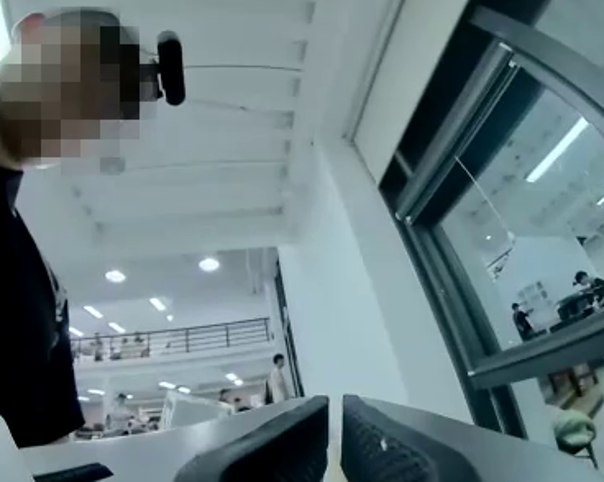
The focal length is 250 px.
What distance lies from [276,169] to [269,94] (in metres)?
0.651

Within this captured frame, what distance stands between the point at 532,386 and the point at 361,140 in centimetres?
160.2

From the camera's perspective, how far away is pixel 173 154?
177.3cm

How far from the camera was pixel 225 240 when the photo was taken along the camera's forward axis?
7.605 ft

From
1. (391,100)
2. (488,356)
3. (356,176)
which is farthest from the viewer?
(356,176)

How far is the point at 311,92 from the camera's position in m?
1.453

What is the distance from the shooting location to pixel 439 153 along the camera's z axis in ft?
2.857

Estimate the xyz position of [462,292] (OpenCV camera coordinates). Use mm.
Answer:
(680, 207, 907)

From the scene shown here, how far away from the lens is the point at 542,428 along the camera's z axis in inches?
23.51

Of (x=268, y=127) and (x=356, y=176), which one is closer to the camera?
(x=356, y=176)

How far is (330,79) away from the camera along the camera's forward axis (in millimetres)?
1253

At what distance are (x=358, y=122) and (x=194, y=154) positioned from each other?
3.964ft

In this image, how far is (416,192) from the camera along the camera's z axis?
102.4 centimetres

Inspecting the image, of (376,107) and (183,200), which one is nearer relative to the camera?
(376,107)

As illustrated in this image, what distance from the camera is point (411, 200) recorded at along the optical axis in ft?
3.470

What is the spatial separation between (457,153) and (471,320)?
666 millimetres

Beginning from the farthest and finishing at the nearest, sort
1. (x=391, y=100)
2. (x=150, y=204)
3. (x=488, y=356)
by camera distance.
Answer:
(x=150, y=204)
(x=391, y=100)
(x=488, y=356)

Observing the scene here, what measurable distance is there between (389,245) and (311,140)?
38.01 inches

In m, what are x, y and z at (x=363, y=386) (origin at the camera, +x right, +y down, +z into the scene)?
(0.288, 0.698, 1.038)

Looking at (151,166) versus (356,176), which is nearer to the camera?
(356,176)

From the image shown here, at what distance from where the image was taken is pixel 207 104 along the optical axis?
60.34 inches

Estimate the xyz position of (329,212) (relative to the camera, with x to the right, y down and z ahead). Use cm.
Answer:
(15.1, -16.4, 139.9)

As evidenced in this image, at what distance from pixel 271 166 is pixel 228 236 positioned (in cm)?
77.5
